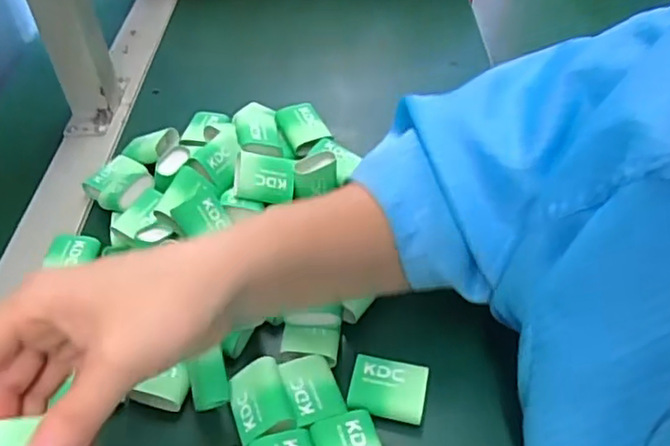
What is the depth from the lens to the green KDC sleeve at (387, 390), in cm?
34.5
